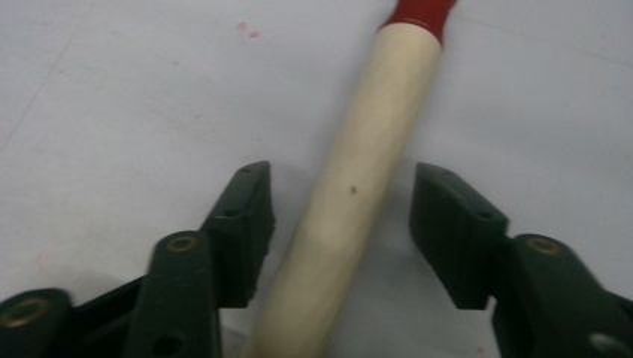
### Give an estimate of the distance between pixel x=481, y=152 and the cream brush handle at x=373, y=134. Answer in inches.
1.7

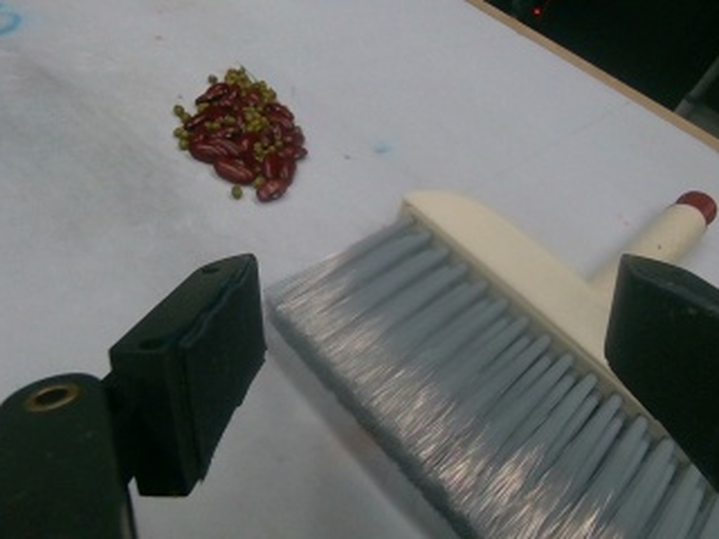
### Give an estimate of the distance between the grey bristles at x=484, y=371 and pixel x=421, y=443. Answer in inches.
1.4

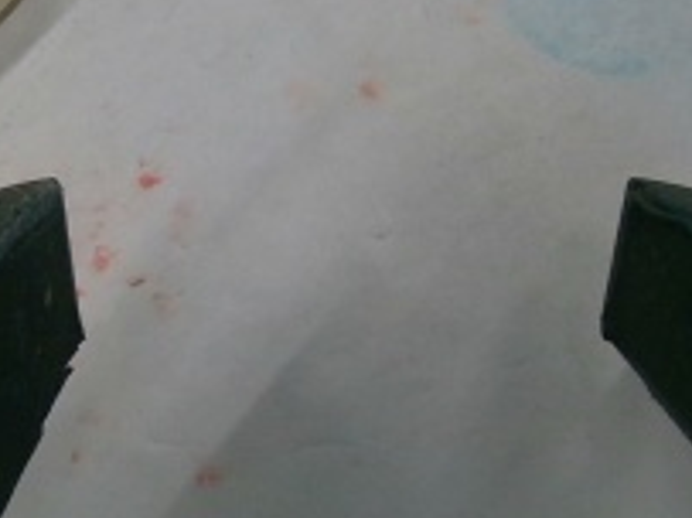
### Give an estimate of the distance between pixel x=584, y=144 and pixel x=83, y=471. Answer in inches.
4.0

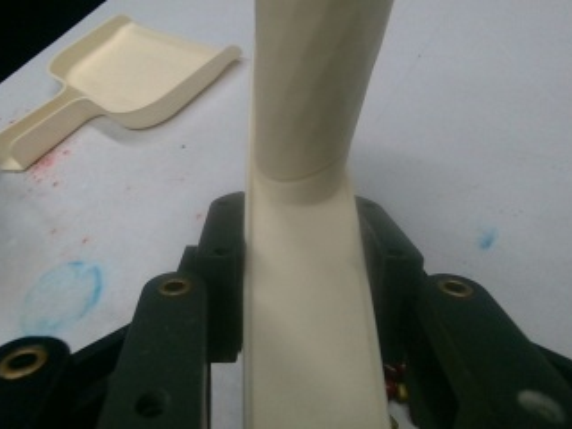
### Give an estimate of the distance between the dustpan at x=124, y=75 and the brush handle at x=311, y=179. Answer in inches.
11.6

